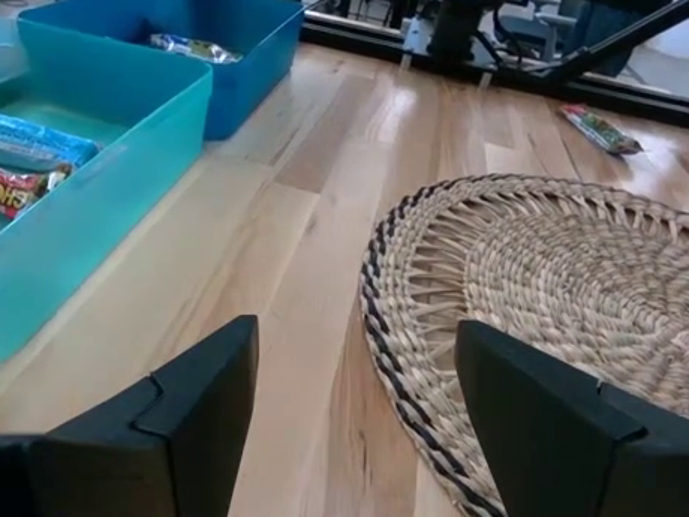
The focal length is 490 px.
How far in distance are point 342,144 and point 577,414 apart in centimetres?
39.8

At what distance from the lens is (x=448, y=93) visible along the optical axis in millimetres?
608

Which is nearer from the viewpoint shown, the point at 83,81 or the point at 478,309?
the point at 478,309

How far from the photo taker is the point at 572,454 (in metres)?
0.068

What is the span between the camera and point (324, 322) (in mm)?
265

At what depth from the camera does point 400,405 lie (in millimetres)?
227

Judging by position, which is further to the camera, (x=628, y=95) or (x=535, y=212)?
(x=628, y=95)

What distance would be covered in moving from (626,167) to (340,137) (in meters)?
0.304

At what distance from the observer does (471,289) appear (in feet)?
0.992

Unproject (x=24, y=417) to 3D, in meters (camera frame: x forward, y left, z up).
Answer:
(0.193, 0.132, -0.066)

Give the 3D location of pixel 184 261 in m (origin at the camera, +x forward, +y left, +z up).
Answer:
(0.285, 0.095, -0.002)

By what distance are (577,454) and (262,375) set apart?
0.594 feet

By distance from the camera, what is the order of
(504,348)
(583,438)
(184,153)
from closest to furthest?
(583,438), (504,348), (184,153)

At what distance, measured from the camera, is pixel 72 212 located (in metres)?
0.228

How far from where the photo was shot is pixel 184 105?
1.045 feet

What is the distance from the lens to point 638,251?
0.376m

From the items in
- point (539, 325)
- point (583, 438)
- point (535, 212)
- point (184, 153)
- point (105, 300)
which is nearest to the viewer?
point (583, 438)

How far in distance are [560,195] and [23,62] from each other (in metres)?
0.463

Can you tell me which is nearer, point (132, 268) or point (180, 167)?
point (132, 268)

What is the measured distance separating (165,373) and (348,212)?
11.34 inches

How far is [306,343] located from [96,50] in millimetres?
288

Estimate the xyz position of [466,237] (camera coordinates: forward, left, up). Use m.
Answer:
(0.349, -0.086, 0.015)

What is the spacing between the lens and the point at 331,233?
0.332 metres
